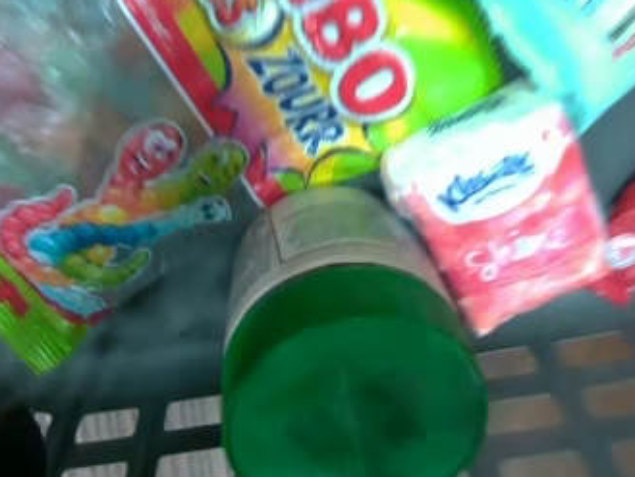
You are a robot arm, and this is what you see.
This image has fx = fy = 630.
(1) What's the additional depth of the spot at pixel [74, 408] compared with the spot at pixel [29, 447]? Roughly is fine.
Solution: 14 cm.
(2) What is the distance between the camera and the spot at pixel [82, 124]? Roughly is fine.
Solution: 17 cm.
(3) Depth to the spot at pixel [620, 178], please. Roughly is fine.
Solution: 21 cm.
